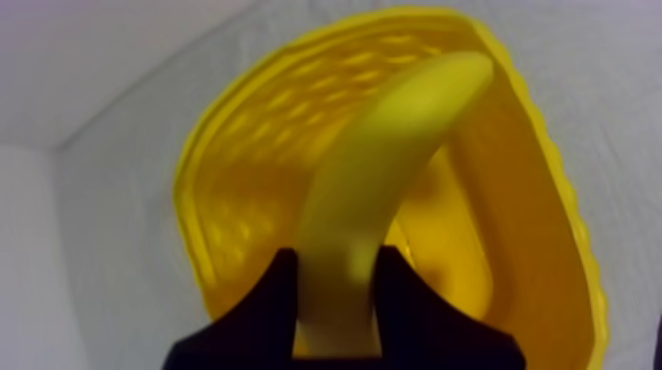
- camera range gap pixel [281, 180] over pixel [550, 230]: 106 millimeters.
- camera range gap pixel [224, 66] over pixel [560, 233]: 197 millimeters.
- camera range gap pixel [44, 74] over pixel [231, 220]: 90 millimeters.
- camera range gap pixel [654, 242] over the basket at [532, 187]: 42 millimeters.
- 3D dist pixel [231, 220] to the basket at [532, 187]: 172 millimeters.
